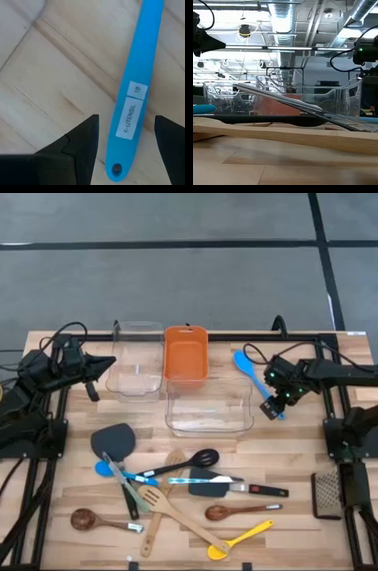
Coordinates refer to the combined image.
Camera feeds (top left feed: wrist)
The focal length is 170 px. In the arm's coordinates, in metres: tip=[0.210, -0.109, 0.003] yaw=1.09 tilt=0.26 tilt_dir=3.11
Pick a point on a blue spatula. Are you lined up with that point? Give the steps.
Blue spatula: at (137, 77)
Where the gripper would land: (128, 118)
Gap right in the image ≈ 0.005 m
Gap up in the image ≈ 0.029 m
Image right, in the arm's axes = (cos(yaw), sin(yaw)) = (cos(1.09), sin(1.09)) = (0.462, 0.887)
Image up, in the arm's axes = (-sin(yaw), cos(yaw)) = (-0.887, 0.462)
Move = gap right * image right + gap up * image up = 0.005 * (0.462, 0.887) + 0.029 * (-0.887, 0.462) = (-0.023, 0.018) m
New position = tip + move = (0.210, -0.109) + (-0.023, 0.018) = (0.187, -0.091) m
Length of the move = sqrt((-0.023)^2 + 0.018^2) = 0.029 m
Lined up (within 0.02 m)? 0.029 >= 0.02, so no
